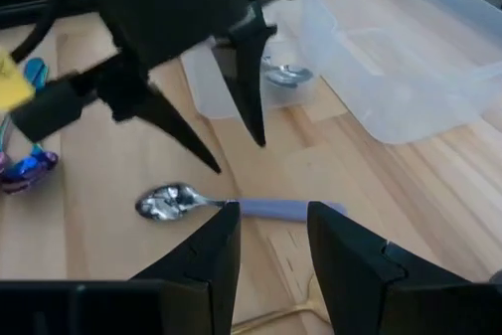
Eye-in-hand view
When the lilac handle located at (288, 210) is pulled away from the iridescent spoon located at (28, 171), which side of the lilac handle located at (288, 210) goes first, left or right?
right
Reading the objects left to right like words in a sentence, does the iridescent spoon located at (28, 171) come after or before the gold spoon located at (313, 305)?
before
To grab the silver spoon located at (165, 204), should the gripper move toward the left or right side of the image?
left
If the silver spoon located at (165, 204)'s image x-coordinate (increasing rightward) were mistakenly reported using the gold spoon located at (313, 305)'s, would the value be too small or too large?
too large
If you convert top-origin pixel y to y-up coordinates using y' = height - y, which has the smaller y', the iridescent spoon located at (28, 171) or the gold spoon located at (313, 305)?
the gold spoon
